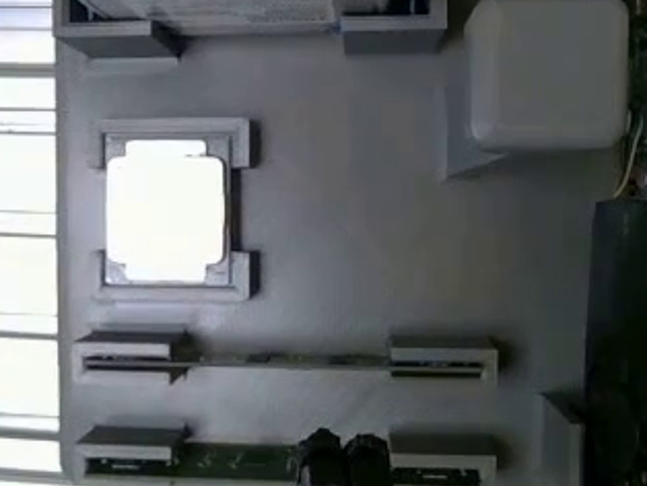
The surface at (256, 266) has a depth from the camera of twenty-nine centimetres.
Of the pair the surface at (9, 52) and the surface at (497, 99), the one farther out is the surface at (9, 52).
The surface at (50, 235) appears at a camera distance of thirty-one centimetres.
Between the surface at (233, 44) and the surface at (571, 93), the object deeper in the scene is the surface at (233, 44).
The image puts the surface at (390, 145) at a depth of twenty-nine centimetres.
